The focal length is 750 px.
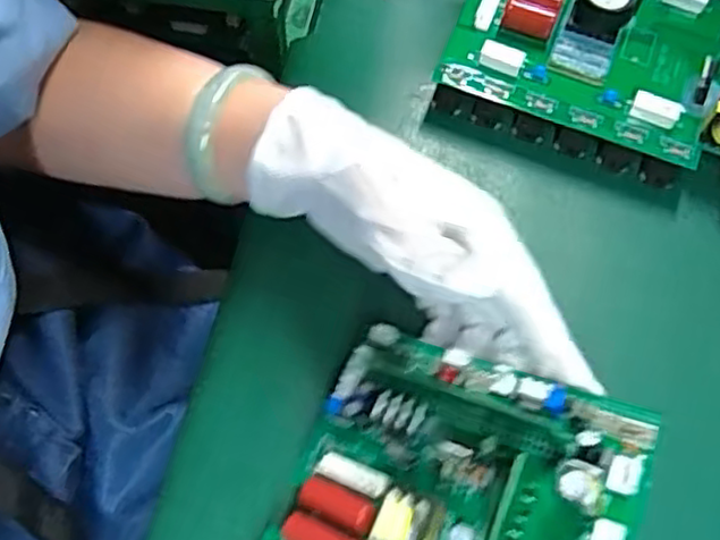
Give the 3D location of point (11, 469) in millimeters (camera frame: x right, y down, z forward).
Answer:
(-176, 99, 387)

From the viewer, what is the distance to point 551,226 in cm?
40.3

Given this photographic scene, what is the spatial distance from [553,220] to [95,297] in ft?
0.885

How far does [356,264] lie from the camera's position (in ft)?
1.193

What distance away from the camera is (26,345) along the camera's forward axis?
16.90 inches

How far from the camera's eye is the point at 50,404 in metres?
0.425

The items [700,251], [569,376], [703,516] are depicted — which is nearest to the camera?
[569,376]

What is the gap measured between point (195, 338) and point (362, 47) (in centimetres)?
22.0

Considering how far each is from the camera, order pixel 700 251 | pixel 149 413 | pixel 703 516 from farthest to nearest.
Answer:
pixel 149 413, pixel 700 251, pixel 703 516

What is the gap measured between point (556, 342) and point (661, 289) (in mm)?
114

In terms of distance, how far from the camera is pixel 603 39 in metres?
0.390

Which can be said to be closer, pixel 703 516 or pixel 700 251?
pixel 703 516

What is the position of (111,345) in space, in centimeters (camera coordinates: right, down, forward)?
(-14.9, 4.4, 45.1)

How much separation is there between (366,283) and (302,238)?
0.126 feet

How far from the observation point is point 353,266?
36.4cm

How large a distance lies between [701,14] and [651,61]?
0.043m

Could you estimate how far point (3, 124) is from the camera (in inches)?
14.07

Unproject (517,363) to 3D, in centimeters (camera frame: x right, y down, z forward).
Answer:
(6.4, 3.7, 32.0)

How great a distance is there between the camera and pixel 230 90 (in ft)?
1.169

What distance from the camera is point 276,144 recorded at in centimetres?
32.8

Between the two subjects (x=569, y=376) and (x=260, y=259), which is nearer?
(x=569, y=376)

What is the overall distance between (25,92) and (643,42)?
32.2 cm
